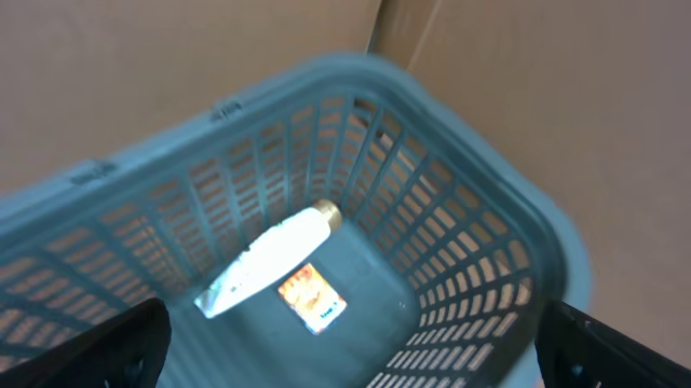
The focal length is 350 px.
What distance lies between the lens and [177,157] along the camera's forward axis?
27.4 centimetres

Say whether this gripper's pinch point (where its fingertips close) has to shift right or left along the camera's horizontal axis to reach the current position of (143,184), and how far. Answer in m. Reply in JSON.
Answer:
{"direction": "left", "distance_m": 0.155}

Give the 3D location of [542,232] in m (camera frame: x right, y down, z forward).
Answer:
(0.153, 0.029, 0.273)

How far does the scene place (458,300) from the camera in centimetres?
38.8

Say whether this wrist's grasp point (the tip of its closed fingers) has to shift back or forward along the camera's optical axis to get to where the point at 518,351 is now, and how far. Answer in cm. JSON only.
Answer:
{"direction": "forward", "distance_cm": 13.8}

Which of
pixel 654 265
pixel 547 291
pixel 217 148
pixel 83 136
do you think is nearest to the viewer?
pixel 547 291

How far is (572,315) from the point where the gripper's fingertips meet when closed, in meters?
0.055

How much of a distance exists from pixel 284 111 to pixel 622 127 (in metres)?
0.340

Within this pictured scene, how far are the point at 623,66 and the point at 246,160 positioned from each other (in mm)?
369

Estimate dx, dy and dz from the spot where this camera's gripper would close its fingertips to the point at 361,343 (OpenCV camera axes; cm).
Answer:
(1.9, 15.8, 35.7)

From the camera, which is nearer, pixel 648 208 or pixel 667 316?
pixel 648 208

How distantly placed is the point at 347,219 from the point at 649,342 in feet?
1.399

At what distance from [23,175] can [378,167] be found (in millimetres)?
364

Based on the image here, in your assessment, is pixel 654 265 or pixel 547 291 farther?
pixel 654 265

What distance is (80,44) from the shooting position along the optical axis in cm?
30.3

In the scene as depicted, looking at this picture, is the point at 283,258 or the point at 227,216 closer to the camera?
the point at 227,216

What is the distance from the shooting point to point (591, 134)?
380 millimetres

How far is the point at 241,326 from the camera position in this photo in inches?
17.07

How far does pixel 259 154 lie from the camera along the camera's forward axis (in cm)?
34.5

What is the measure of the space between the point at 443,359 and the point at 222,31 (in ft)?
1.352

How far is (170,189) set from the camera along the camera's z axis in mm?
292

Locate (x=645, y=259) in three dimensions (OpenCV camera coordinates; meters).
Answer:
(0.344, 0.074, 0.400)

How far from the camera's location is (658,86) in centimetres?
31.6

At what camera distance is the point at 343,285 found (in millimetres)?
484

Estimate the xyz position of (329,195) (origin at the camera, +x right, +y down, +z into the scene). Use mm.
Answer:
(-24, 1, 495)

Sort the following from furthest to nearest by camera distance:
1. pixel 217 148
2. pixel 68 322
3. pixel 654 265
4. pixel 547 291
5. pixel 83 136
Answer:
pixel 654 265 > pixel 83 136 > pixel 68 322 > pixel 217 148 > pixel 547 291

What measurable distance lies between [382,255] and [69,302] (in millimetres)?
352
